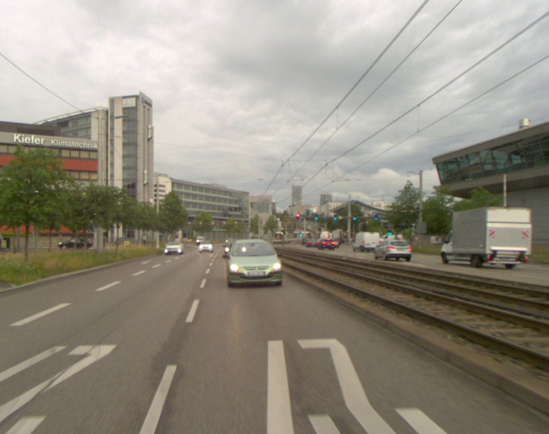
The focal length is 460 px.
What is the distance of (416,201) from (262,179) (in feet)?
147

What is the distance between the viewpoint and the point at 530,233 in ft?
82.6

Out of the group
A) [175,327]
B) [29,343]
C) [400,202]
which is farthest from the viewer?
[400,202]

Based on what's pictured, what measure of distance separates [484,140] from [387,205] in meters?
16.2

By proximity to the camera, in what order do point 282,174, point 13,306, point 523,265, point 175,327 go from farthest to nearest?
point 282,174 → point 523,265 → point 13,306 → point 175,327

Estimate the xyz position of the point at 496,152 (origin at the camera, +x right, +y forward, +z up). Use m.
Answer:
(31.11, 72.89, 8.99)

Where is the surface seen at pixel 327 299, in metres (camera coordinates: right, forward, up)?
(1.19, 11.61, -2.09)

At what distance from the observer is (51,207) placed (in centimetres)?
1896

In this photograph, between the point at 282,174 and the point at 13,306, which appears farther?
the point at 282,174

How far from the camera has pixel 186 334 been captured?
25.7 ft

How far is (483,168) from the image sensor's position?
76.1 metres

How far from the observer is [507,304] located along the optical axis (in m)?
11.5

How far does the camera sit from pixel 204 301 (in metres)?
11.8

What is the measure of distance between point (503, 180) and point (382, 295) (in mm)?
65994

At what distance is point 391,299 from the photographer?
12672mm

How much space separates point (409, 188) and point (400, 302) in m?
65.2

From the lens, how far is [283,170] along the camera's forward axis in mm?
33599

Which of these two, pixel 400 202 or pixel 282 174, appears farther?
pixel 400 202

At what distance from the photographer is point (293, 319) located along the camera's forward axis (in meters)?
9.35

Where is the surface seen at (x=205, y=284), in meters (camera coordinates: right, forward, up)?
(-2.61, 16.08, -2.44)

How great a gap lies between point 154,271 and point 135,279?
4.50 m

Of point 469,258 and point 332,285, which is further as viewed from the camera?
point 469,258

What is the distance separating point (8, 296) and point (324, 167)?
25606mm
